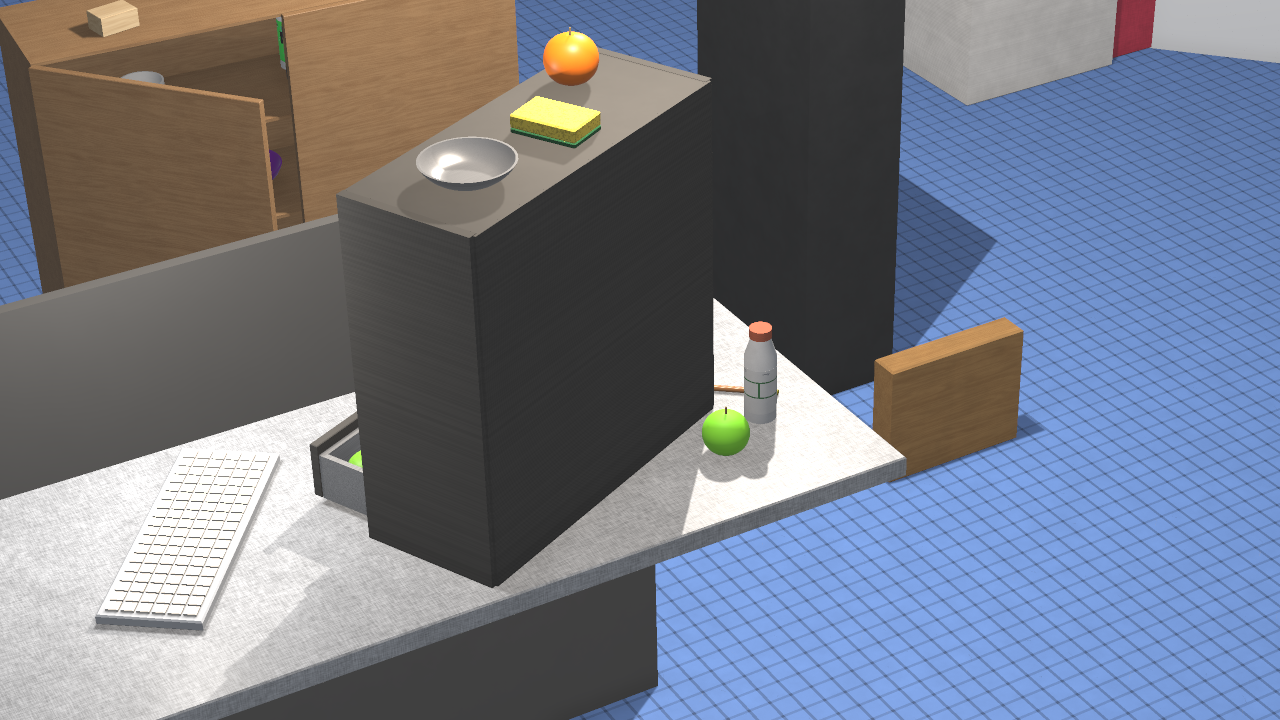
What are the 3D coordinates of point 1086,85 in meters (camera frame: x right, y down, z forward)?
(1.095, -0.673, 6.087)

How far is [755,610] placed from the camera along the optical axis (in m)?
4.321

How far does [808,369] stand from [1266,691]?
115.0 centimetres

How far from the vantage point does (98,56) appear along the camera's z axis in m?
4.369

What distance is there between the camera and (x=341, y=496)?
3.089m

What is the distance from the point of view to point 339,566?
300.8cm

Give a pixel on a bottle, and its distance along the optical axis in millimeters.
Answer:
[760, 375], 3217 millimeters

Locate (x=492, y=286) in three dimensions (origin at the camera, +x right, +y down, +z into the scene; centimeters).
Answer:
(-16.5, -8.2, 277.3)

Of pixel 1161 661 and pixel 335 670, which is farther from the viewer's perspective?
pixel 1161 661

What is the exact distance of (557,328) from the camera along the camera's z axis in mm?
2911

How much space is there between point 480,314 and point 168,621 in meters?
0.533

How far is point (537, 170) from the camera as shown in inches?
112.15

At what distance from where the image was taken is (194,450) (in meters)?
3.202

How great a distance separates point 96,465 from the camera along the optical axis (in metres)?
3.400

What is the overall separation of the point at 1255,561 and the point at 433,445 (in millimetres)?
2027

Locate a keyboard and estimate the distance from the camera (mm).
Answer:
(189, 540), 3032 mm

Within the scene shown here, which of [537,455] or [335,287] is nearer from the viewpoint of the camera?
[537,455]

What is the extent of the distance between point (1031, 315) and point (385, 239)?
260.4cm

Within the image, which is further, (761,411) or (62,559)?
(761,411)
